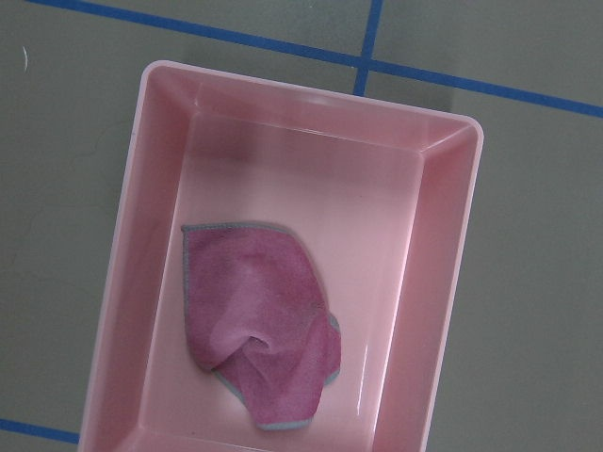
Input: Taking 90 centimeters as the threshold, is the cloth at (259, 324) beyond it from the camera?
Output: no
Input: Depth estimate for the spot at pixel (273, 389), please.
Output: ~39.8 centimeters
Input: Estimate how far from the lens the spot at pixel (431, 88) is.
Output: ~41.0 centimeters
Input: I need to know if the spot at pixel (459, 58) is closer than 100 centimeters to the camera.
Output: yes
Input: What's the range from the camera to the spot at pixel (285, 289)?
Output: ~39.3 centimeters
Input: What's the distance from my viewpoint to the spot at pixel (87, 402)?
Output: ~31.1 centimeters
